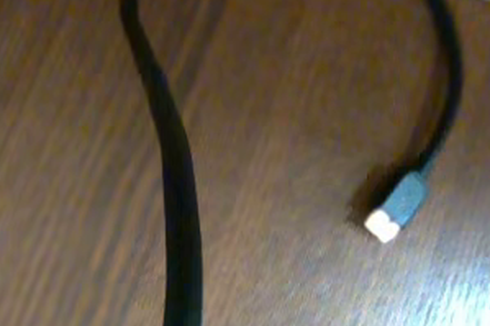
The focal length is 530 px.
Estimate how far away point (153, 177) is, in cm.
20.1
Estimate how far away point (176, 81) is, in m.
0.207
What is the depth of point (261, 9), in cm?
21.3
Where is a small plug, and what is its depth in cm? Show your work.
Pixel: (389, 218)
Opposite edges: (374, 235), (424, 179)
Apparent size = sqrt((424 - 374)**2 + (235 - 179)**2) = 75 px
Physical size ~ 2.8 cm
Distance from the camera = focal length * physical size / apparent size = 530 * 2.8 / 75 = 19.8 cm
